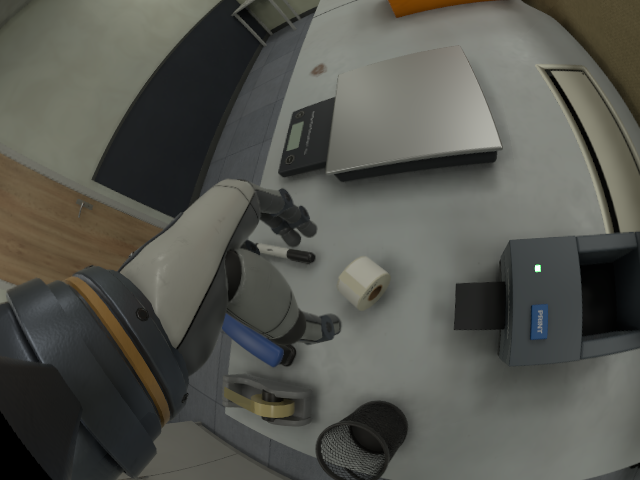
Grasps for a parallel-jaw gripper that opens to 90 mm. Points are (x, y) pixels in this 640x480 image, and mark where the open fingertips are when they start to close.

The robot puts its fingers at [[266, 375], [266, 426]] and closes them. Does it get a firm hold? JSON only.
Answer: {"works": true}

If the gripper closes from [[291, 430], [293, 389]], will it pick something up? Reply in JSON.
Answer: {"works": false, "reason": "off_balance"}

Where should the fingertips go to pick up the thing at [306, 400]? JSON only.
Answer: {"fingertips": [[258, 419], [262, 370]]}

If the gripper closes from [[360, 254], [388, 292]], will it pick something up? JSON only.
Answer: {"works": true}

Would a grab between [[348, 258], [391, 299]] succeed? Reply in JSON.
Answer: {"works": true}

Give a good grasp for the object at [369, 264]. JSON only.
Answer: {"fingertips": [[346, 311], [385, 255]]}

